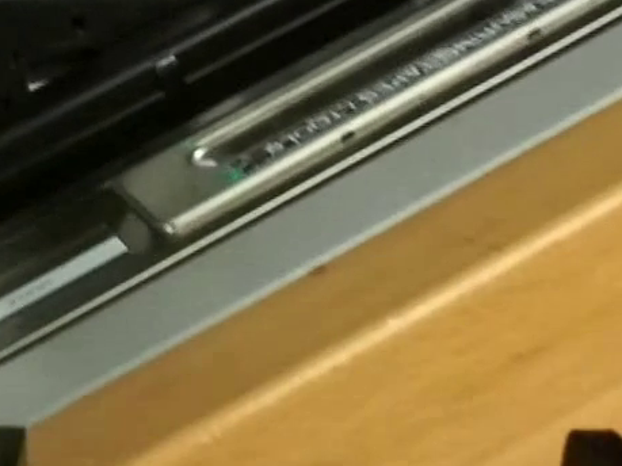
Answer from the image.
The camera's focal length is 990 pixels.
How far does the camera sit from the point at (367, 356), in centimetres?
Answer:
24.1 centimetres
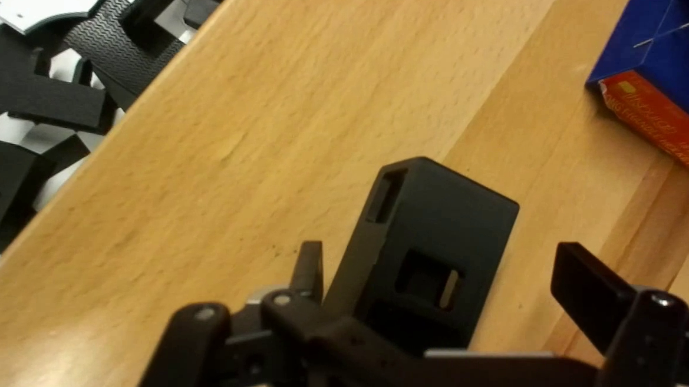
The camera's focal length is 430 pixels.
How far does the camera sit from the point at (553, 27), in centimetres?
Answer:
21.2 centimetres
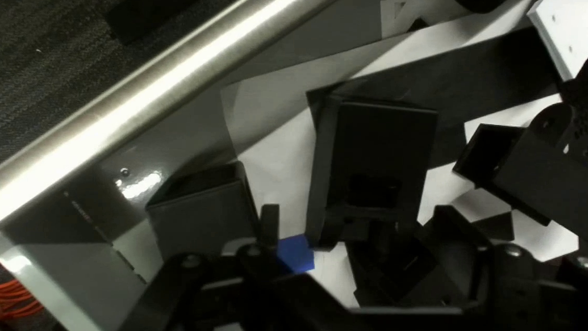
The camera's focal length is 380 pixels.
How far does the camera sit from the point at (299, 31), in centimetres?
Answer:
19.8 centimetres
